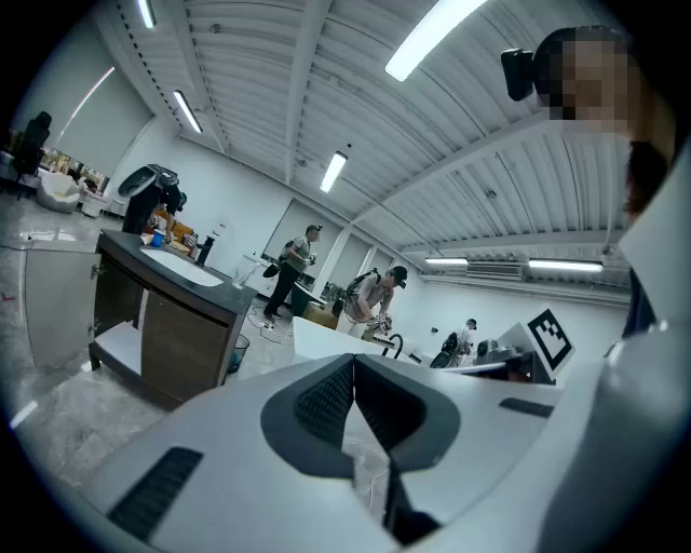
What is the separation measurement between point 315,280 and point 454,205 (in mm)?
3467

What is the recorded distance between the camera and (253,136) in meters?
2.357

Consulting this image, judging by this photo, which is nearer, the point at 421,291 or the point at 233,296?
the point at 233,296

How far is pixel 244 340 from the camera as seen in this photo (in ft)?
3.851

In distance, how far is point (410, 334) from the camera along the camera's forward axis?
191.94 inches

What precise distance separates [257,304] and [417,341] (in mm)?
4444

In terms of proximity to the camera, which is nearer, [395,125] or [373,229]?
[395,125]

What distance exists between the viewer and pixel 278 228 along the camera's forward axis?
388.5 cm

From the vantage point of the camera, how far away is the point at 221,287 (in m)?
0.659

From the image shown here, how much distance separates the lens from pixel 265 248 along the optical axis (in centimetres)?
376.3

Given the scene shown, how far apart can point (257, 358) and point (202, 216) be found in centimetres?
374.1

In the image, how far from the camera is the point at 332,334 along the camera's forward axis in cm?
151.1

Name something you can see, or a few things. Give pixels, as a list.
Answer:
- cabinet [162,312]

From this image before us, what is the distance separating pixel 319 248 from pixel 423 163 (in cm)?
317.4

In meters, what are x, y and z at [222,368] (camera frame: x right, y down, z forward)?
(-0.563, 0.423, 0.570)

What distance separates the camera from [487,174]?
4.585 feet

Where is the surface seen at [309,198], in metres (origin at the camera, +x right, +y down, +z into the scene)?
(-1.015, -2.022, 4.003)

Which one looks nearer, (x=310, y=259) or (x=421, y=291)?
(x=310, y=259)
